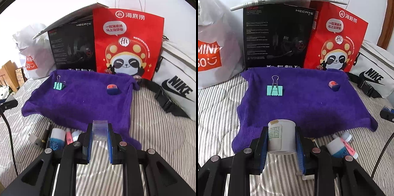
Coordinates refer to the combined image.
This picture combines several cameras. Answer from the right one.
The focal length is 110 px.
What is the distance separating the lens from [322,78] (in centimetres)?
37.3

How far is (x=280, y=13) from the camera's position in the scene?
0.776 ft

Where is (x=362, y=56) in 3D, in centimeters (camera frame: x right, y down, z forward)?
(30.1, -18.3, 39.9)

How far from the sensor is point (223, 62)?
232 millimetres

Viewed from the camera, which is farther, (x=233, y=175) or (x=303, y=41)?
(x=303, y=41)

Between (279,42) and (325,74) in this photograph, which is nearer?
(279,42)

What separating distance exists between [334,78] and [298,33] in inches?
7.90

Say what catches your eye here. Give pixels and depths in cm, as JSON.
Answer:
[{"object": "purple towel", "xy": [306, 100], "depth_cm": 30.0}]

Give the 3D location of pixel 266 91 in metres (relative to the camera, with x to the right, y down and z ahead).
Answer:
(-0.076, -0.017, 0.281)

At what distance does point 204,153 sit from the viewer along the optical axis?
14.6cm

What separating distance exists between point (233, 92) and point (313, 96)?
23.3cm

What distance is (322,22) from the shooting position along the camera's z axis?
0.891 feet

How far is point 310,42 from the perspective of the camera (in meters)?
0.327

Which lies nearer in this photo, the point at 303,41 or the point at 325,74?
the point at 303,41

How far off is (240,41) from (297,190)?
405mm

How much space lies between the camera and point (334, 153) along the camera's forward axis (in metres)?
0.193

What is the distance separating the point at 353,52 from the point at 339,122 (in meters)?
0.299

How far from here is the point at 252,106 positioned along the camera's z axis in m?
0.222
